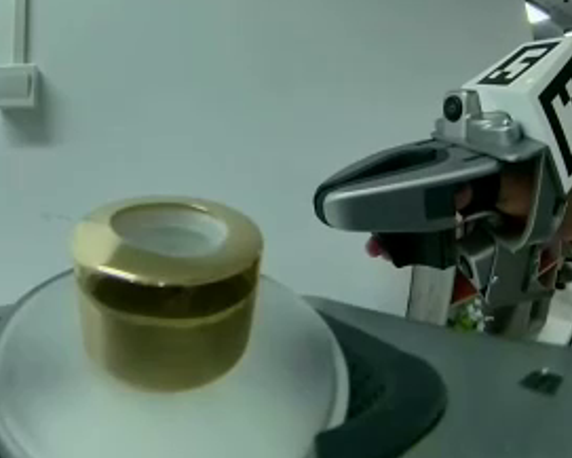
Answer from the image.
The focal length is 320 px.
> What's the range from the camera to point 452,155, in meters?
0.213 meters
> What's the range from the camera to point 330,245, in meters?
0.855 meters
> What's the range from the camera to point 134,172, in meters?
0.581 meters
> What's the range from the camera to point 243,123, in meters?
0.673 meters
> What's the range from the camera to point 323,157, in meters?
0.794 meters
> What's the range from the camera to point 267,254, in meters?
0.767 meters
